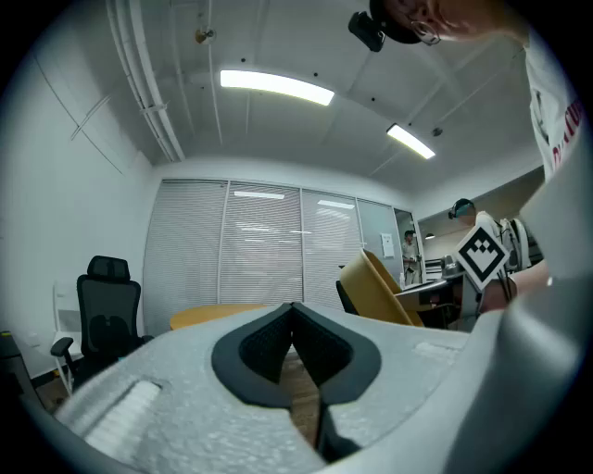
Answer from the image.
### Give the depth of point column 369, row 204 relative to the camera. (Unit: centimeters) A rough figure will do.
260 centimeters

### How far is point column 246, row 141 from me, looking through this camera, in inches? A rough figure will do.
84 inches

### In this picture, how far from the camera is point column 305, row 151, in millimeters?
2441 millimeters

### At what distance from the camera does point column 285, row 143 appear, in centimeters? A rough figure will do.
235 centimeters

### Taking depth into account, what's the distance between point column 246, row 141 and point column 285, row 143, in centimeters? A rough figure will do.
72 centimeters

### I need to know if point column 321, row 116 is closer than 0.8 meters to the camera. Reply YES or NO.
NO

